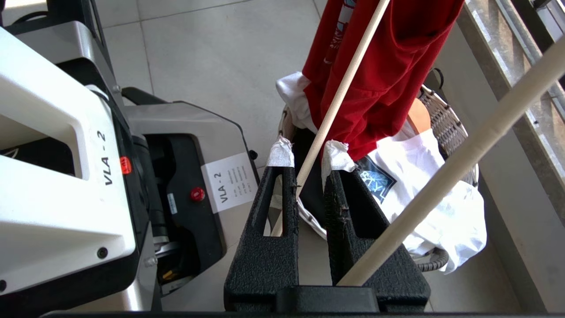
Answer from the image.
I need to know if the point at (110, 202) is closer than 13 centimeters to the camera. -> no
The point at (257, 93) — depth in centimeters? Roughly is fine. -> 93 centimeters
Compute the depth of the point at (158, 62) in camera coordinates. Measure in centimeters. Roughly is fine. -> 95 centimeters
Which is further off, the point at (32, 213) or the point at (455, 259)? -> the point at (455, 259)
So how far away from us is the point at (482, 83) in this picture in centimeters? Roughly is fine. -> 72 centimeters
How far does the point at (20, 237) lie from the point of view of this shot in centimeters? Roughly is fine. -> 20 centimeters
